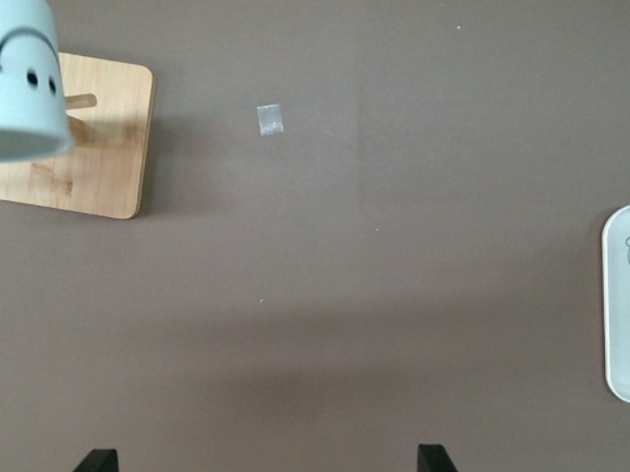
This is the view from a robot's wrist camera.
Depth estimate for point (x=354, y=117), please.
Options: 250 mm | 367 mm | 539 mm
539 mm
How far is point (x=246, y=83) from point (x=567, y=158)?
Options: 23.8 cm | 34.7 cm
34.7 cm
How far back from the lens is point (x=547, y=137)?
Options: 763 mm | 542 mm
542 mm
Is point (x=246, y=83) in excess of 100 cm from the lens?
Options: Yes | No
No
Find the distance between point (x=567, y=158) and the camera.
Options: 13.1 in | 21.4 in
21.4 in
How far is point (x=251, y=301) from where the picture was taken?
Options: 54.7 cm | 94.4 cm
54.7 cm
